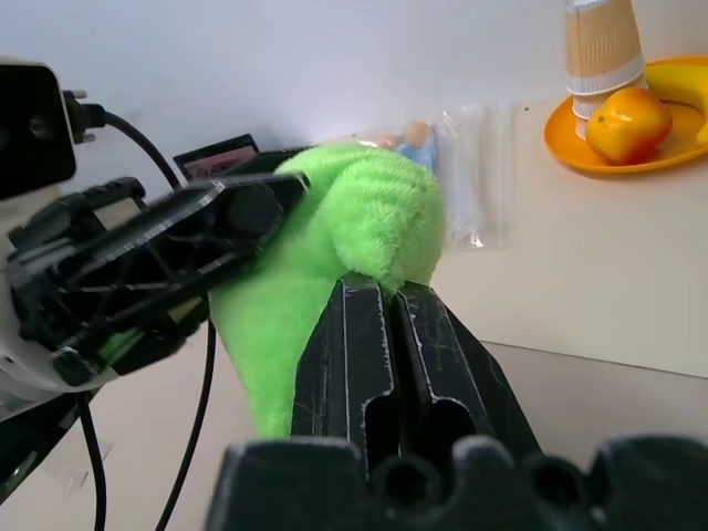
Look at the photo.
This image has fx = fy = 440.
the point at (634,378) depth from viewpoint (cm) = 29
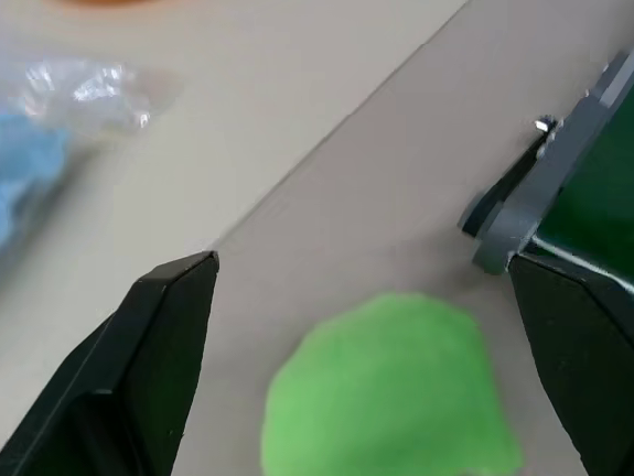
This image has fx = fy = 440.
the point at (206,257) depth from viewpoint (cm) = 10
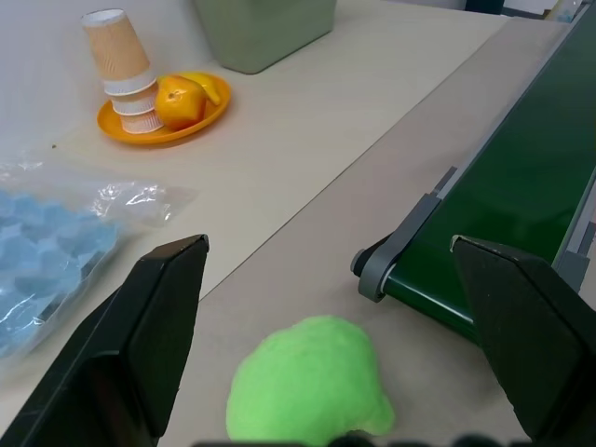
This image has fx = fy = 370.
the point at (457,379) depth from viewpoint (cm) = 24
